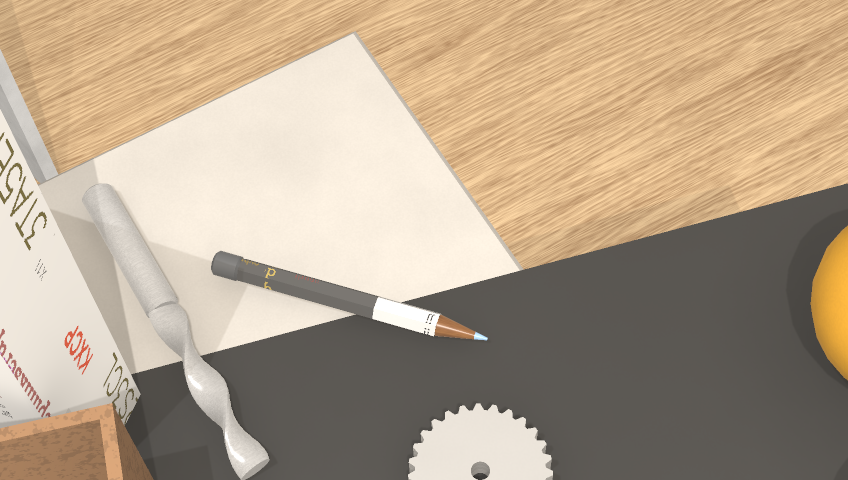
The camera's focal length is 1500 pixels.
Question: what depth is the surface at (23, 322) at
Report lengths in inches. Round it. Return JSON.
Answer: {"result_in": 16}

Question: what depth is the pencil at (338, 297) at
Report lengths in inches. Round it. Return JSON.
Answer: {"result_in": 20}

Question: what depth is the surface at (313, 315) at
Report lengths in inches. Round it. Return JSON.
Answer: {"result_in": 21}

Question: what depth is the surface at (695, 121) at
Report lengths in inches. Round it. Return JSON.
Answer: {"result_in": 62}

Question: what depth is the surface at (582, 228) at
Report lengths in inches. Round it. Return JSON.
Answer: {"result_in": 60}

